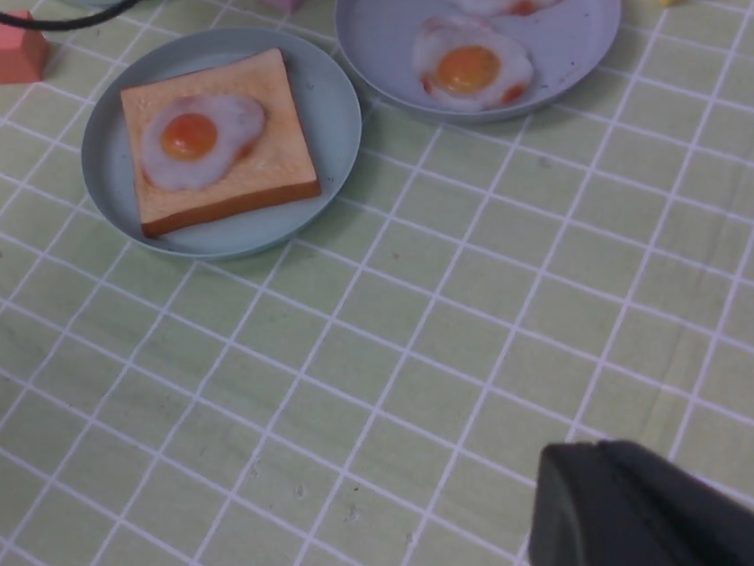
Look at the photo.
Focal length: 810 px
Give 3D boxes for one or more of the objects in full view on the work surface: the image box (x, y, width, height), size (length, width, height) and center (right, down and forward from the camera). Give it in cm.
gray plate: [81, 28, 281, 231]; [17.7, 17.6, 1.6]; [-10.4, -9.7, 53.9] cm

